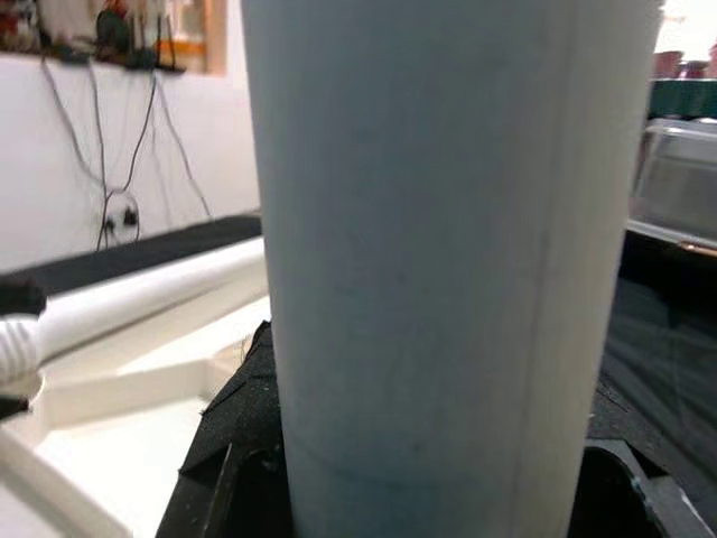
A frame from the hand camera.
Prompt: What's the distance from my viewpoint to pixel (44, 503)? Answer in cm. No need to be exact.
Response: 25 cm.

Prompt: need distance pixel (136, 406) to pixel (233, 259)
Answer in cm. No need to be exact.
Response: 19 cm.

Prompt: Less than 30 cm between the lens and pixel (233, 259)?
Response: No.

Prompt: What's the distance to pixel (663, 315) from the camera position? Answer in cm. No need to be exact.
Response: 63 cm.

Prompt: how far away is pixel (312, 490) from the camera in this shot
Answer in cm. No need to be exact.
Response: 6 cm.

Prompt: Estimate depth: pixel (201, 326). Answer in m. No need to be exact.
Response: 0.42 m.

